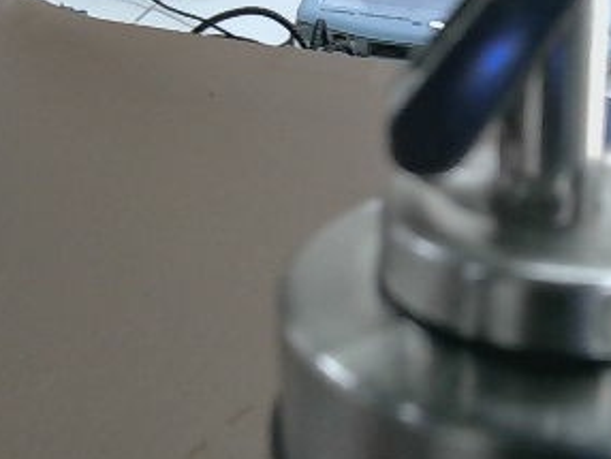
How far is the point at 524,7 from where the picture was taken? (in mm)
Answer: 144 millimetres
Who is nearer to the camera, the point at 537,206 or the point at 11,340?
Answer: The point at 537,206
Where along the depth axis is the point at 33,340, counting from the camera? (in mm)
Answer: 361 millimetres
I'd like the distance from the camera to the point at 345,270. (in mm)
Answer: 184 millimetres
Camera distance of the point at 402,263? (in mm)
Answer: 164 millimetres
